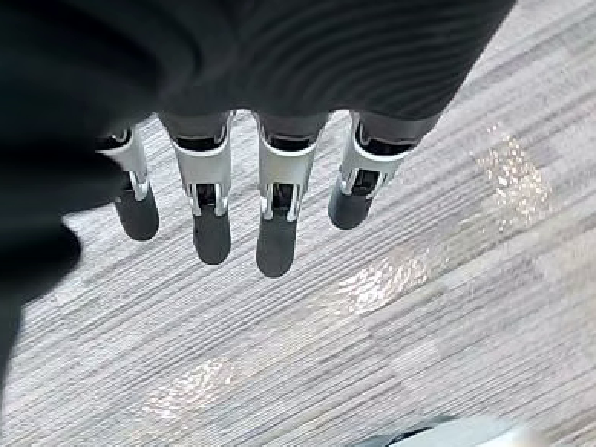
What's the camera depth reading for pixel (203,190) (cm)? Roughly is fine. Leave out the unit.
15
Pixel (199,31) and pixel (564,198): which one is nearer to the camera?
pixel (199,31)
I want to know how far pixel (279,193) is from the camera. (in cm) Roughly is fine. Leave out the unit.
16
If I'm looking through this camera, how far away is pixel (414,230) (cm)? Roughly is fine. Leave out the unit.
61
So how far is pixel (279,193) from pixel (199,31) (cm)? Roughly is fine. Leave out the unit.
11
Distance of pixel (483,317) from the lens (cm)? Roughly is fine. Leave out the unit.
56
